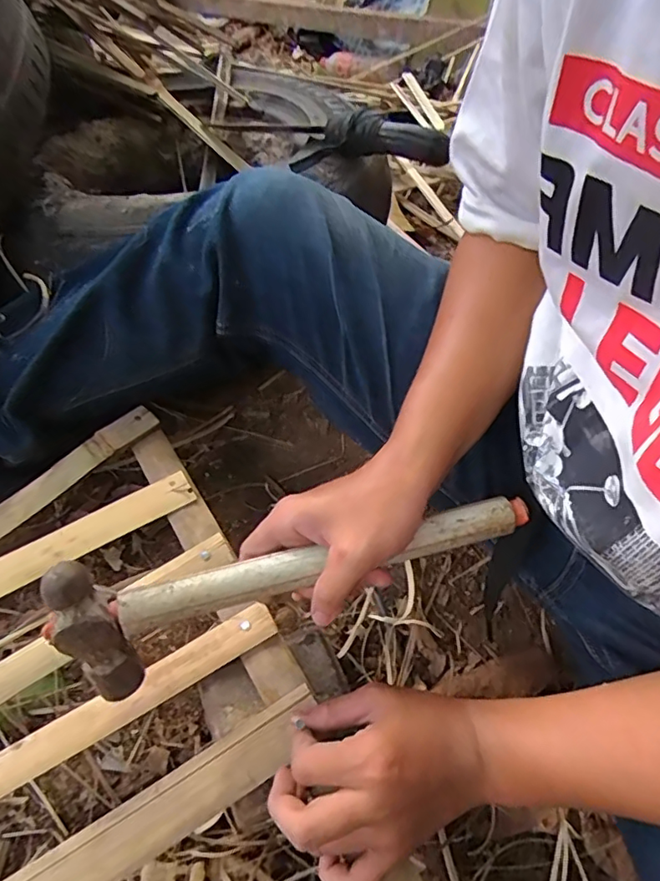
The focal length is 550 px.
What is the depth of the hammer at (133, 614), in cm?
33.9
